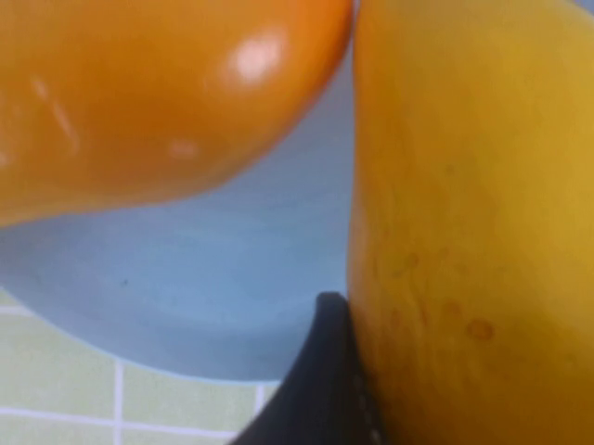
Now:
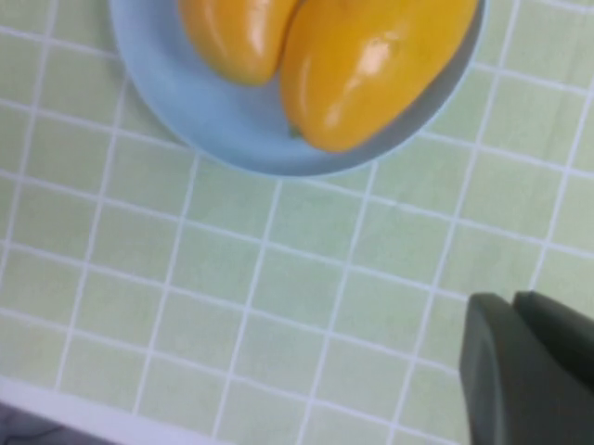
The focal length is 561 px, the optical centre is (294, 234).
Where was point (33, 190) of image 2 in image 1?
out of view
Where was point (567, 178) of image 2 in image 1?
out of view
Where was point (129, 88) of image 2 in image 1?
out of view
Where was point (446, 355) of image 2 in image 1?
out of view
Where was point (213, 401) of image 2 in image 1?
out of view
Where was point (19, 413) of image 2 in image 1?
out of view
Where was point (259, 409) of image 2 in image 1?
out of view
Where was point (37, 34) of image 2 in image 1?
out of view
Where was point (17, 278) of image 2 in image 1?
out of view
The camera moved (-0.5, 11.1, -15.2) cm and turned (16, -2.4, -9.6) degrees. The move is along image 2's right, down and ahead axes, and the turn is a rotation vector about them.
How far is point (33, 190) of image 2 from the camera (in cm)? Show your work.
Match in image 1: out of view, so can't triangulate
Depth ≈ 33.5 cm
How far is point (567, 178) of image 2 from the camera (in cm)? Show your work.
Match in image 1: out of view, so can't triangulate
Depth ≈ 30.7 cm
